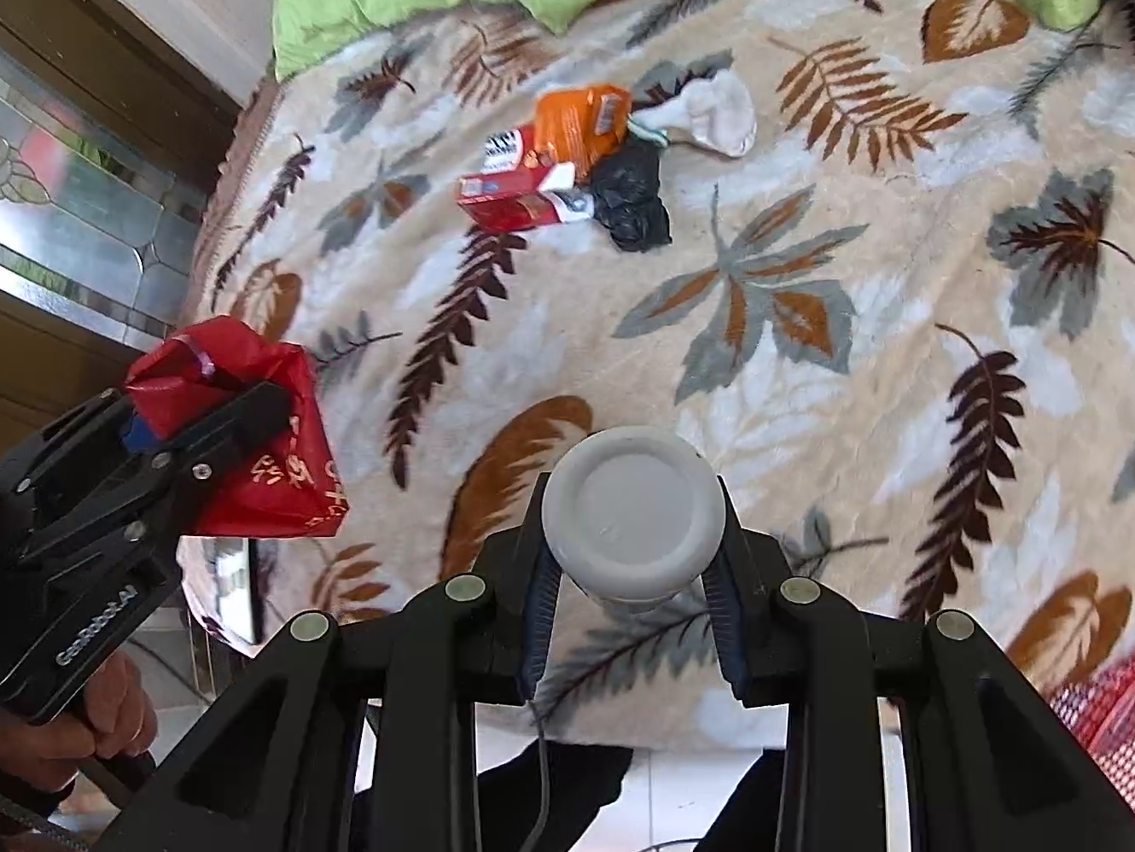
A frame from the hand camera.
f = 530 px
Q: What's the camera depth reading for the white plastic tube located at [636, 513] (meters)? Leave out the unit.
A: 0.081
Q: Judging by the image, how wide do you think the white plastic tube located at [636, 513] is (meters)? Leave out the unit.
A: 0.030
